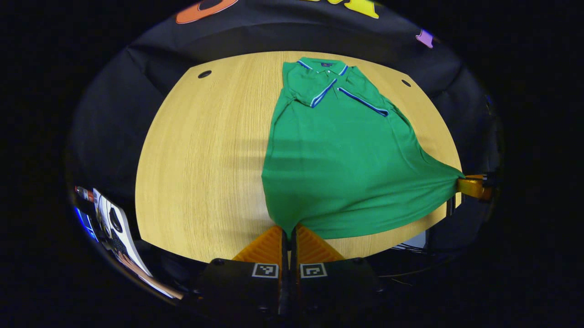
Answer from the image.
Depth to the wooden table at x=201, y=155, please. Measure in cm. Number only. 25.8
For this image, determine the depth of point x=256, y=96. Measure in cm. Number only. 32.1
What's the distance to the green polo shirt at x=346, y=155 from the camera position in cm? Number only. 26.5
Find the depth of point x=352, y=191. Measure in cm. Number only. 23.4
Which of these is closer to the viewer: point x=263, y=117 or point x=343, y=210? point x=343, y=210
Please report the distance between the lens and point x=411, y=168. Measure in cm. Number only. 25.1
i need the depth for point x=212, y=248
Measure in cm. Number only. 20.2
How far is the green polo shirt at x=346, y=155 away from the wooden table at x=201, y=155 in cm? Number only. 29.1
